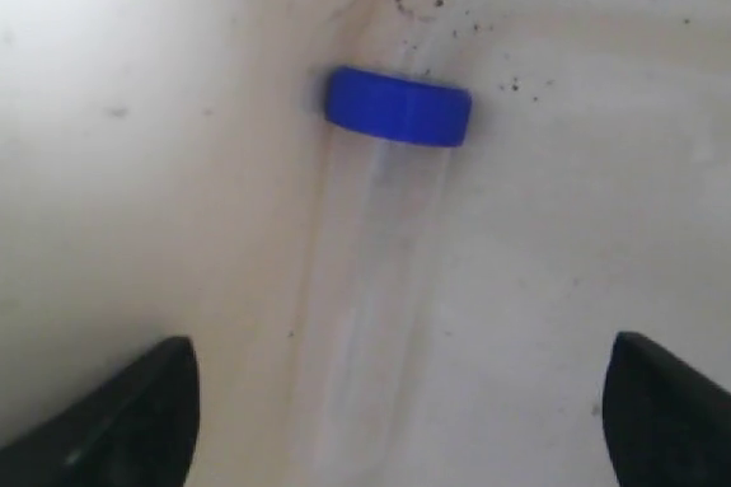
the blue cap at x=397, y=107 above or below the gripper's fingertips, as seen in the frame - Above.
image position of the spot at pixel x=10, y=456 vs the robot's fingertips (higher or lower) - Lower.
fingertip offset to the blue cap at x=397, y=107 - 0.001 meters left, then 0.047 meters up, then 0.029 meters forward.
